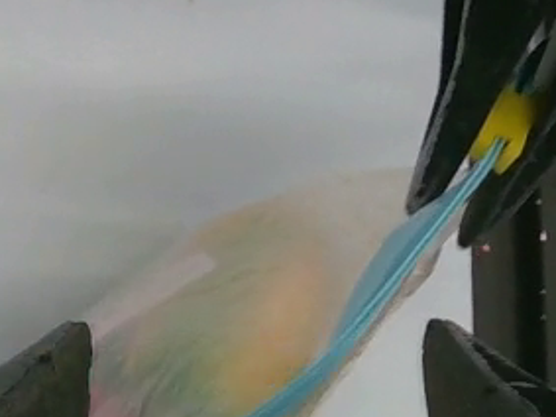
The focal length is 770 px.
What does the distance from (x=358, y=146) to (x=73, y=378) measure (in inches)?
12.79

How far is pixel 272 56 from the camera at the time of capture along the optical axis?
0.442 metres

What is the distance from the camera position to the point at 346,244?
418 mm

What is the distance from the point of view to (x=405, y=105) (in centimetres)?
44.9

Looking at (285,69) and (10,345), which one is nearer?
(10,345)

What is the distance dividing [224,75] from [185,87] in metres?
0.023

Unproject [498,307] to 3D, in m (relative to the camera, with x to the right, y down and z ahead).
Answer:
(0.123, 0.056, 0.430)

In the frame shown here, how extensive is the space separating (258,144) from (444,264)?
0.123 metres

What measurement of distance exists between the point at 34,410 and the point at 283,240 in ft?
1.008

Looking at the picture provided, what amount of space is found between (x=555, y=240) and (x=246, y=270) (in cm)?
18.0

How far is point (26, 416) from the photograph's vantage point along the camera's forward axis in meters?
0.103

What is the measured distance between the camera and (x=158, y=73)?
16.81 inches

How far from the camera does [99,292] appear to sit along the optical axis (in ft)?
1.284

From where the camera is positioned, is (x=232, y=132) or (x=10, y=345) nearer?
(x=10, y=345)

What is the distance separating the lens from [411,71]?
0.456 m

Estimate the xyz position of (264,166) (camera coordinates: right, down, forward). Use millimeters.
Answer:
(-8, -23, 424)

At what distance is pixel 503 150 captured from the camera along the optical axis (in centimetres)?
15.5

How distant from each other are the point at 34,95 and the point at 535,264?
0.294 metres

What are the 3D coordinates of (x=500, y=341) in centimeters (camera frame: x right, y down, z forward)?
(12.3, 7.4, 42.5)

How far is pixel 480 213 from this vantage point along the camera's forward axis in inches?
6.93
